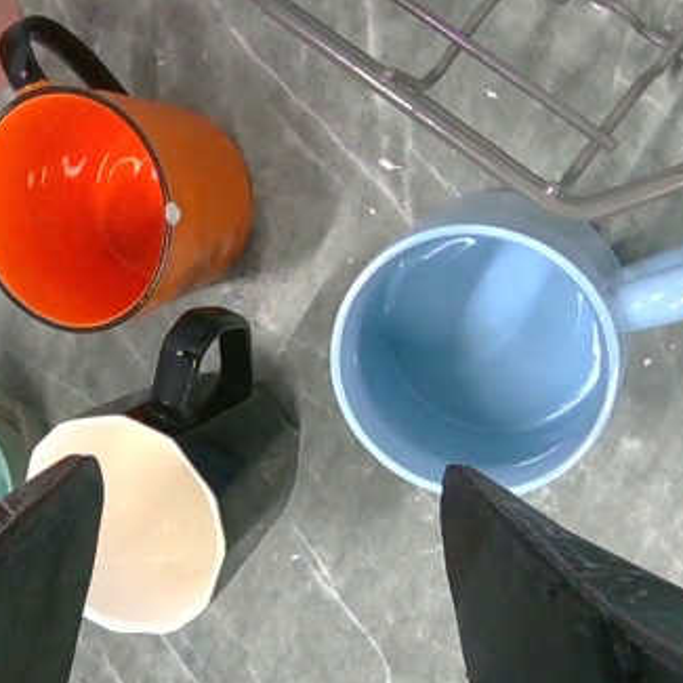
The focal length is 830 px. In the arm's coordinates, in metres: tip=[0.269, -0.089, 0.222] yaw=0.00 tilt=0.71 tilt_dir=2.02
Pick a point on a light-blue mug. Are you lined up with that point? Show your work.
Light-blue mug: at (480, 356)
Going straight down, the gripper lands at: (462, 308)
Error right in the picture ≈ 0.008 m
Error up in the picture ≈ -0.019 m
Picture right, in the arm's axes = (cos(yaw), sin(yaw)) = (cos(0.00), sin(0.00)) = (1.000, 0.000)
Picture up, in the arm's axes = (-sin(yaw), cos(yaw)) = (0.000, 1.000)
Move = error right × picture right + error up × picture up = 0.008 × (1.000, 0.000) + (-0.019) × (0.000, 1.000) = (0.008, -0.019) m
Target = tip + move = (0.269, -0.089) + (0.008, -0.019) = (0.277, -0.108) m
Length of the move = √(0.008² + (-0.019)²) = 0.021 m
Lined up (within 0.02 m)? 0.021 ≥ 0.02, so no
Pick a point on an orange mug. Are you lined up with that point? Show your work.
Orange mug: at (112, 198)
Going straight down, the gripper lands at: (462, 308)
Error right in the picture ≈ -0.161 m
Error up in the picture ≈ 0.043 m
Picture right, in the arm's axes = (cos(yaw), sin(yaw)) = (cos(0.00), sin(0.00)) = (1.000, 0.000)
Picture up, in the arm's axes = (-sin(yaw), cos(yaw)) = (0.000, 1.000)
Move = error right × picture right + error up × picture up = -0.161 × (1.000, 0.000) + 0.043 × (0.000, 1.000) = (-0.161, 0.043) m
Target = tip + move = (0.269, -0.089) + (-0.161, 0.043) = (0.108, -0.046) m
Length of the move = √((-0.161)² + 0.043²) = 0.167 m
Lined up (within 0.02 m)? 0.167 ≥ 0.02, so no
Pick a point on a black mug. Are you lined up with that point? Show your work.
Black mug: at (196, 452)
Going straight down, the gripper lands at: (462, 308)
Error right in the picture ≈ -0.073 m
Error up in the picture ≈ -0.040 m
Picture right, in the arm's axes = (cos(yaw), sin(yaw)) = (cos(0.00), sin(0.00)) = (1.000, 0.000)
Picture up, in the arm's axes = (-sin(yaw), cos(yaw)) = (0.000, 1.000)
Move = error right × picture right + error up × picture up = -0.073 × (1.000, 0.000) + (-0.040) × (0.000, 1.000) = (-0.073, -0.040) m
Target = tip + move = (0.269, -0.089) + (-0.073, -0.040) = (0.196, -0.129) m
Length of the move = √((-0.073)² + (-0.040)²) = 0.083 m
Lined up (within 0.02 m)? 0.083 ≥ 0.02, so no
